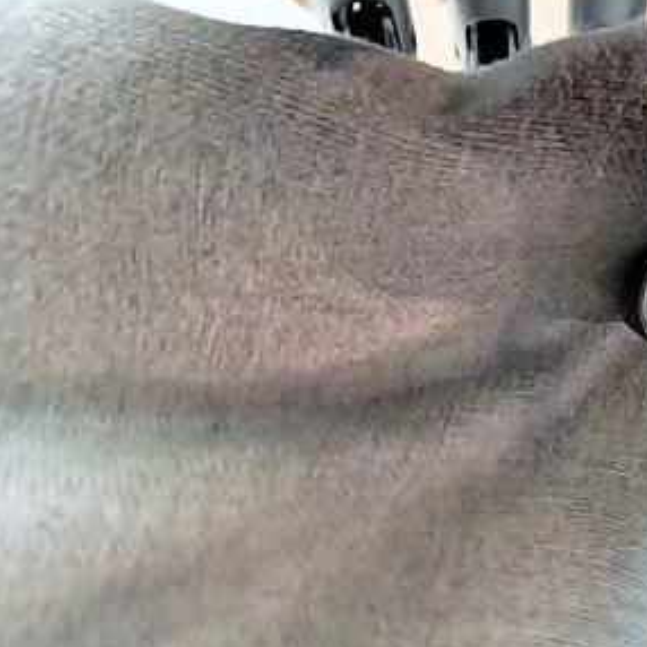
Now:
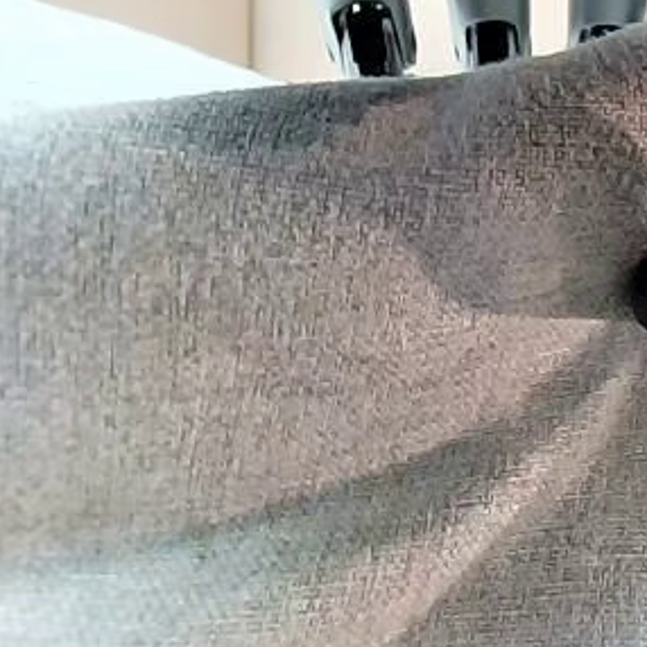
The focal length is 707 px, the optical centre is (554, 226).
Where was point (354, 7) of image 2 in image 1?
on the gripper
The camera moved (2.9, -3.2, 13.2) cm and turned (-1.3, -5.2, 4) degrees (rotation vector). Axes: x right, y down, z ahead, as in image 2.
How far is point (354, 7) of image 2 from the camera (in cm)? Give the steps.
Same point in image 1: it moves with the camera, so can't triangulate
Depth ≈ 13.7 cm
